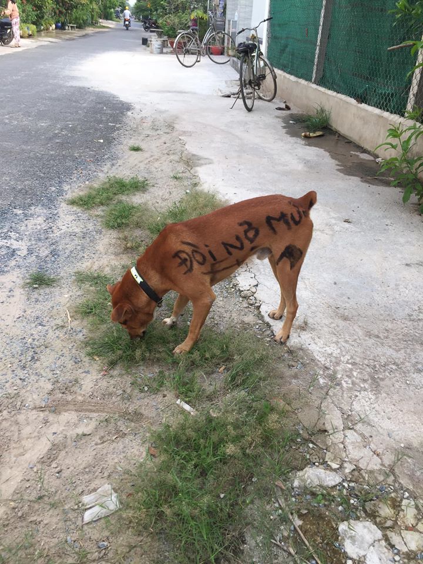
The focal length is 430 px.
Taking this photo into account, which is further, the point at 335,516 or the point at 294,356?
the point at 294,356

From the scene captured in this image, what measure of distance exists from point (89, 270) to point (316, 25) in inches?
328

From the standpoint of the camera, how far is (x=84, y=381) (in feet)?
8.82

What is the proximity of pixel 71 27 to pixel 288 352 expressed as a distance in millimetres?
35795

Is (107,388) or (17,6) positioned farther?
(17,6)

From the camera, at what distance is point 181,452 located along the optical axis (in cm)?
216

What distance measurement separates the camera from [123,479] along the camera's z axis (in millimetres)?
2096

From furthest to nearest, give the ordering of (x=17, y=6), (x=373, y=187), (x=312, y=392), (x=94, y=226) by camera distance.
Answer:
(x=17, y=6)
(x=373, y=187)
(x=94, y=226)
(x=312, y=392)

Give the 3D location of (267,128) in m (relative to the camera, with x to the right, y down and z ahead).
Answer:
(1.07, -2.97, 8.39)

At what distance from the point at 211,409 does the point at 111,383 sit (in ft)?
2.22

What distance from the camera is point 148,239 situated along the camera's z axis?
4305 mm

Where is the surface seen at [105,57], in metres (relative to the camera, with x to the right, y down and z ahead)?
(-4.31, -9.14, 17.64)

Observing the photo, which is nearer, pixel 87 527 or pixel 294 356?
pixel 87 527

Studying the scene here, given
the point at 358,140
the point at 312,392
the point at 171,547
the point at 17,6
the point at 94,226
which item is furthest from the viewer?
the point at 17,6

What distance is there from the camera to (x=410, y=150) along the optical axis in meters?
5.88

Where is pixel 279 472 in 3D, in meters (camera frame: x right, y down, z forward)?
(0.33, 0.92, 2.10)

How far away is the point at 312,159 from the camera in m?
6.79

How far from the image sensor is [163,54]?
2005cm

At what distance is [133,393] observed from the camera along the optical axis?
2.61m

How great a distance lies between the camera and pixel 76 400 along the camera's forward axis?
2.55 m

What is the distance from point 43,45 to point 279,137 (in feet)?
55.6

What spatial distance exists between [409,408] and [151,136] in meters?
6.33

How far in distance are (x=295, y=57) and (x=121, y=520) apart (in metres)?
11.2
